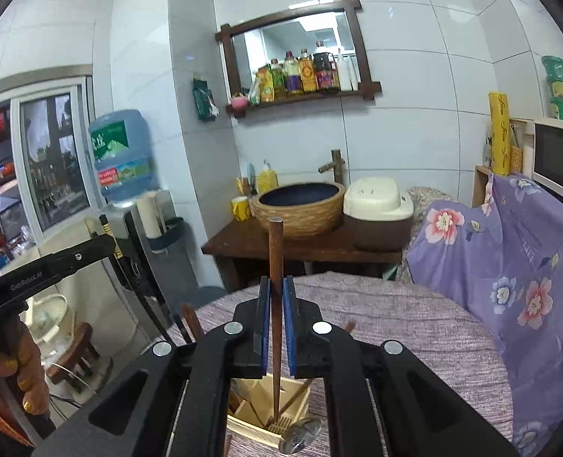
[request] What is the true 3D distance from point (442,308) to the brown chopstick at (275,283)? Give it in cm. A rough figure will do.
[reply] 50 centimetres
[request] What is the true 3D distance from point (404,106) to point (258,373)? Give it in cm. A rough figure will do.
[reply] 115 centimetres
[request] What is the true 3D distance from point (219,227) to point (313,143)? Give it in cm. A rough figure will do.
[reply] 61 centimetres
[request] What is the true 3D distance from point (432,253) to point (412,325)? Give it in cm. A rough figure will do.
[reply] 31 centimetres
